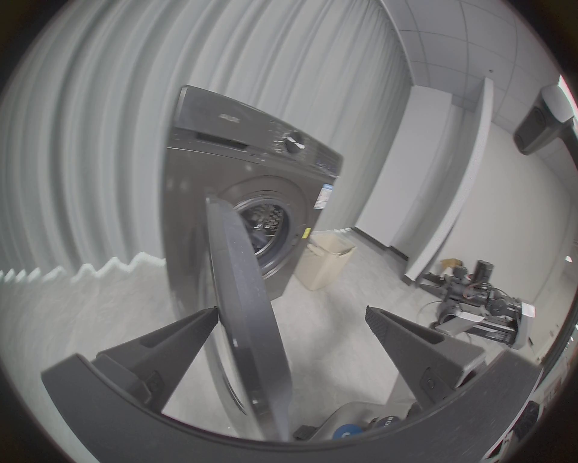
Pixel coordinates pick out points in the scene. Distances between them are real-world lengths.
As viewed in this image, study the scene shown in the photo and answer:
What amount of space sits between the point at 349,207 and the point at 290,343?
6.434 feet

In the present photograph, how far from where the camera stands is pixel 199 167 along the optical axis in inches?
11.40

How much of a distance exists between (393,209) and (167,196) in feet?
9.37

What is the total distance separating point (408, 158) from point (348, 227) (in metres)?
1.54

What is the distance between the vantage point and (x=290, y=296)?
3.171 feet

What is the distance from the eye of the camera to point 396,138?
2024 millimetres

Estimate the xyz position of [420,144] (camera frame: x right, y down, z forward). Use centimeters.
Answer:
(207.9, -136.9, 181.1)

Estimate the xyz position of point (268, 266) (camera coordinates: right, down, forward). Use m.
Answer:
(-0.088, 0.154, 0.666)

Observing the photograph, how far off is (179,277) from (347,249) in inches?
44.45

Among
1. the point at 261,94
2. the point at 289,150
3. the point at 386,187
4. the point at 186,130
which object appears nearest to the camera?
the point at 186,130

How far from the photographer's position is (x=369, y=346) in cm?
76.2

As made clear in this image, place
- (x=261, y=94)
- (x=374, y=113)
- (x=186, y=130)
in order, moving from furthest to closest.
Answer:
1. (x=374, y=113)
2. (x=261, y=94)
3. (x=186, y=130)

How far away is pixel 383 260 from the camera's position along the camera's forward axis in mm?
2065

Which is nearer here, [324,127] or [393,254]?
[324,127]

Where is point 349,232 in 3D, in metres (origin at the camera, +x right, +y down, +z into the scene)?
(1.041, 0.025, 2.608)

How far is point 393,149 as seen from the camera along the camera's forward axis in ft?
6.86

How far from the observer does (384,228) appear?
2.44 m

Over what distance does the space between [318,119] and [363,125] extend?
0.73 m

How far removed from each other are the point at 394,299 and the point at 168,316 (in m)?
1.78

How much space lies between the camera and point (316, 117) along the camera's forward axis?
1002mm

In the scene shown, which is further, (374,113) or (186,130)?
(374,113)

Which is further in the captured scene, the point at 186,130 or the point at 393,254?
the point at 393,254

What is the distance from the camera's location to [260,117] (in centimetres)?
30.8
